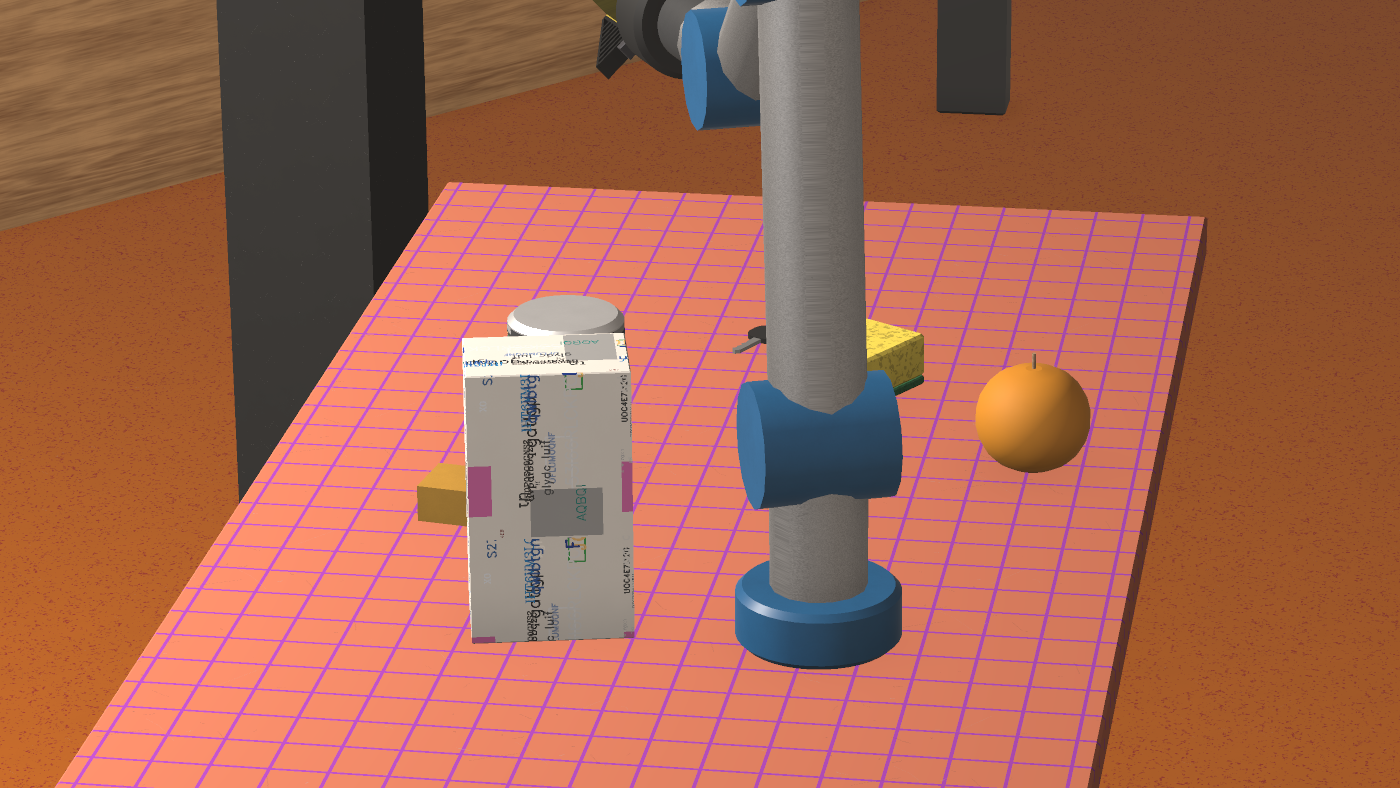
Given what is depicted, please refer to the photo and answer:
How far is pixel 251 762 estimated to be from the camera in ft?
9.017

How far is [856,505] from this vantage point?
285.0 cm

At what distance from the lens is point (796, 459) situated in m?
2.815

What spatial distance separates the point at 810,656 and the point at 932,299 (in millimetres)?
631

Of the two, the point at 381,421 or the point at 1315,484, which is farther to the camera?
the point at 1315,484

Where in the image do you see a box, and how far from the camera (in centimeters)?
[549,487], 286.3 centimeters

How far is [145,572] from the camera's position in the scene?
16.228 feet

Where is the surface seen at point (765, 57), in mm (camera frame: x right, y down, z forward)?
(37, -190, 2779)

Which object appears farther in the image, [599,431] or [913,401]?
[913,401]

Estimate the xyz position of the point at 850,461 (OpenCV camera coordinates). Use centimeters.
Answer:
(8.6, 3.9, 282.2)

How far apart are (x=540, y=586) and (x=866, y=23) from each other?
151.66 inches

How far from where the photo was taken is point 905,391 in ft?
10.729

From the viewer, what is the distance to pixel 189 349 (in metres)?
5.534

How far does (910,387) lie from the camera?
327.2 cm

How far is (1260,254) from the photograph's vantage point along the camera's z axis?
5.800m

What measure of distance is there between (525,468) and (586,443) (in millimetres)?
38

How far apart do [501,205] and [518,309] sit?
20.86 inches

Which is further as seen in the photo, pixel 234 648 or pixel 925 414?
pixel 925 414
